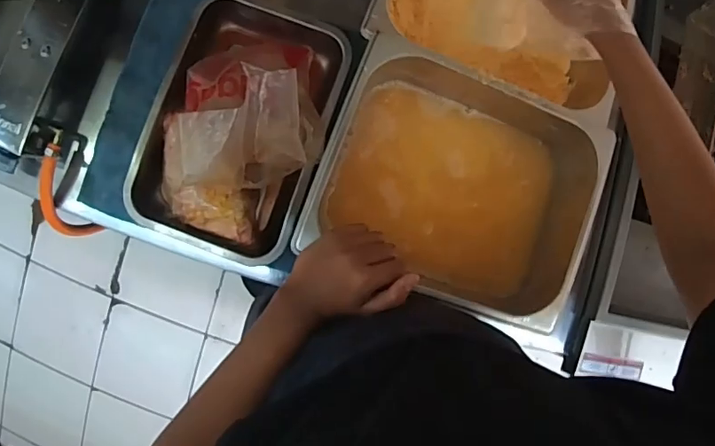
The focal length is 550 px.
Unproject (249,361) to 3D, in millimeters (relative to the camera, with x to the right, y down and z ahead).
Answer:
(-103, 133, 500)

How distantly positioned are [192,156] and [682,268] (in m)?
0.505

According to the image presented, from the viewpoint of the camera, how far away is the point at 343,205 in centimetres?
67.5

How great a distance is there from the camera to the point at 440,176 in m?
0.690

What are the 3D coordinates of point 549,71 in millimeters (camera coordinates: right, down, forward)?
(279, -217, 737)

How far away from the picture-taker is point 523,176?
2.332 ft

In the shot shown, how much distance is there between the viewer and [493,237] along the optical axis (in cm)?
69.6

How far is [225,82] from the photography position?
1.993 feet

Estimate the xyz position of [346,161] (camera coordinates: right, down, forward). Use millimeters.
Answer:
(-13, -77, 678)

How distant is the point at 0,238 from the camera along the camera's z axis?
1441mm

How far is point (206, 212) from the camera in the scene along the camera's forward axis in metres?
0.647

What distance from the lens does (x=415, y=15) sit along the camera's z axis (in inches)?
27.85

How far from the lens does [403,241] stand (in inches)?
26.61
